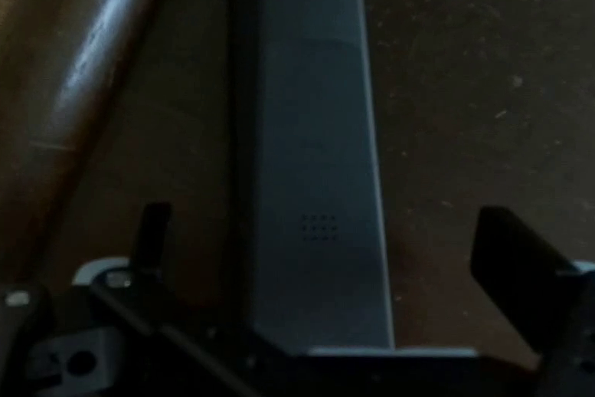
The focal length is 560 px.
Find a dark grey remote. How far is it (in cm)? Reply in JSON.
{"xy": [316, 132], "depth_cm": 16.6}
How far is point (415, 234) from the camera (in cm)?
18.9
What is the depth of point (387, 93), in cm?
19.8
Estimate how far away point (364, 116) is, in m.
0.168
